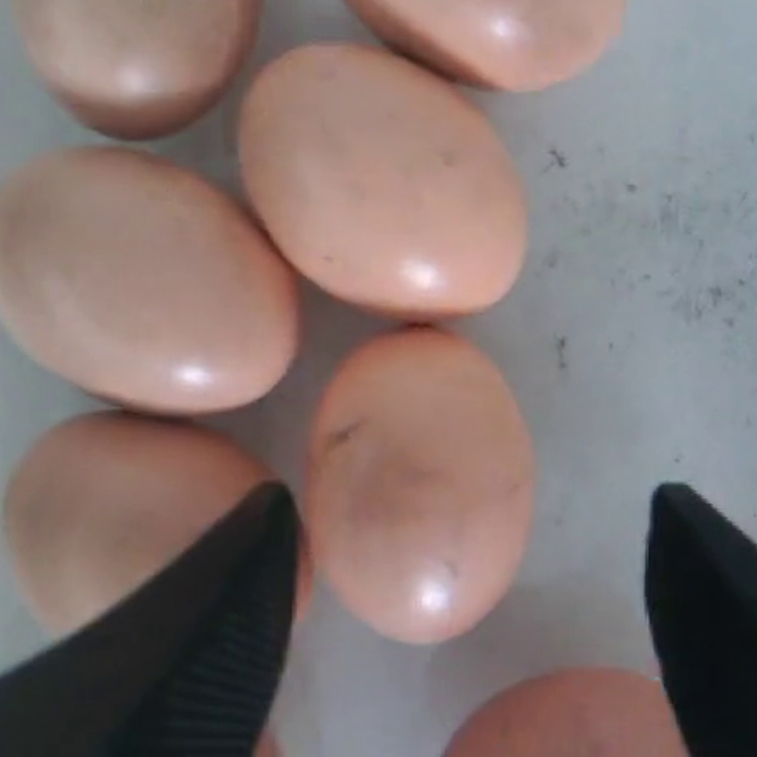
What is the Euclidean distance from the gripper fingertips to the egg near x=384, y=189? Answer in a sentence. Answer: The straight-line distance between the gripper tips and the egg near x=384, y=189 is 5.8 cm.
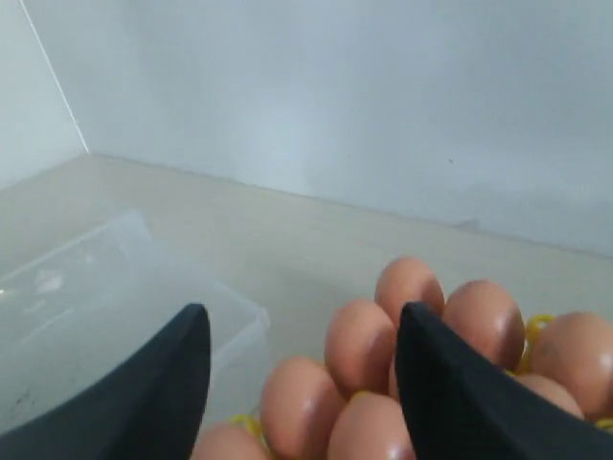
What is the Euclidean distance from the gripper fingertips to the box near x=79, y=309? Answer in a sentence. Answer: The straight-line distance between the gripper tips and the box near x=79, y=309 is 40.0 cm.
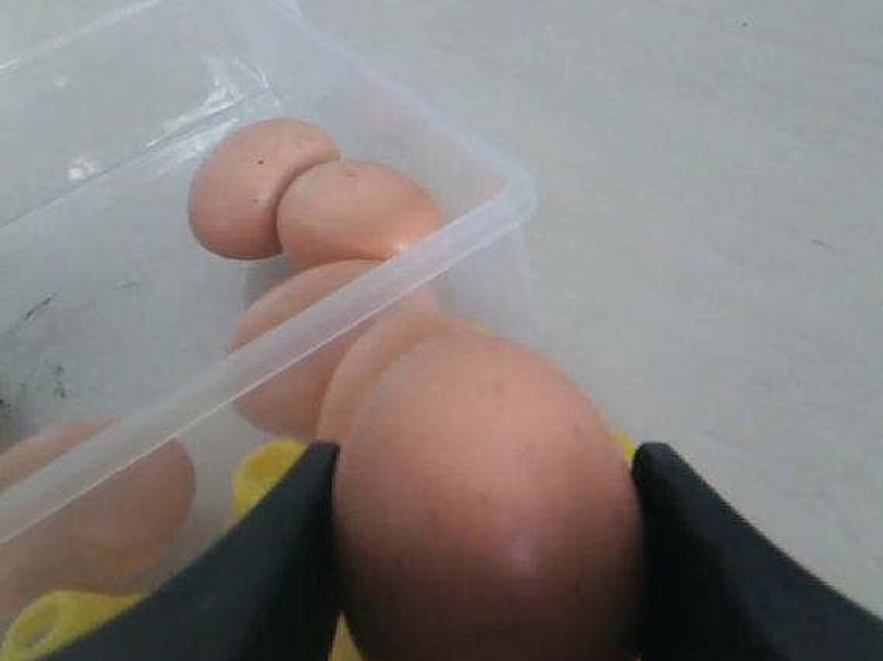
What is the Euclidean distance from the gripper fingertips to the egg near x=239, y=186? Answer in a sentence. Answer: The straight-line distance between the gripper tips and the egg near x=239, y=186 is 17.1 cm.
